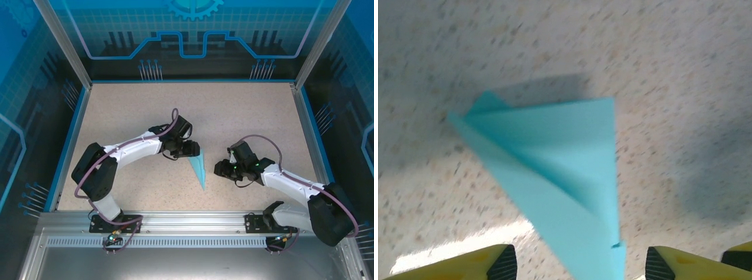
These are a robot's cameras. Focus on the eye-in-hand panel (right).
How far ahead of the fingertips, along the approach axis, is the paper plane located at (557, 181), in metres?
roughly 0.066 m
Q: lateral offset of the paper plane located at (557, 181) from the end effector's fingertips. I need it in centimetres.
left 1.4 cm
